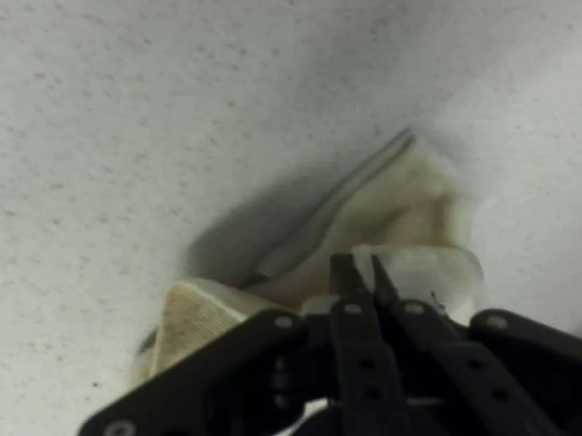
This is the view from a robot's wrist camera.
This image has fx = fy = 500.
Query: Report the point-to-point distance between the towel at [425, 266] and the surface at [379, 74].
A: 5.4 cm B: 9.2 cm
Result: B
Query: Estimate how far from the lens the towel at [425, 266] is.
A: 18.8 cm B: 10.9 cm
Result: A
Query: What's the depth of the surface at [153, 411] in this frame?
A: 8.9 cm B: 13.8 cm C: 21.3 cm
Result: A
Query: How long would a straight line from the surface at [371, 24] to the surface at [208, 167] be?
A: 4.9 cm B: 16.8 cm C: 9.1 cm
Result: C
Query: Is the surface at [559, 38] in front of the surface at [208, 167], as seen from the camera?
A: No B: Yes
Result: A
Query: Which of these is closer to the viewer: the surface at [371, 24] or the surface at [369, 140]?
A: the surface at [371, 24] B: the surface at [369, 140]
Result: A
Query: please estimate depth for the surface at [379, 74]
A: 91.2 cm B: 45.5 cm C: 182.7 cm D: 22.7 cm
Result: D
Query: Give me the range from the camera to the surface at [11, 280].
A: 20.9 cm B: 34.4 cm C: 7.7 cm D: 12.7 cm
Result: A
